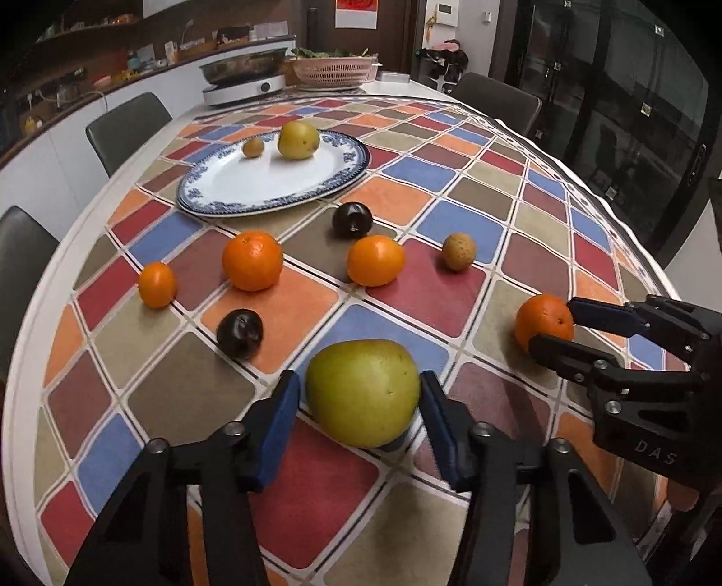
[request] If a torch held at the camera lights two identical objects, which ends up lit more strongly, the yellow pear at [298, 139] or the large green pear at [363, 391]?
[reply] the large green pear
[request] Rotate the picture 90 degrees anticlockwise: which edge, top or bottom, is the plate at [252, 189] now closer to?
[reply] bottom
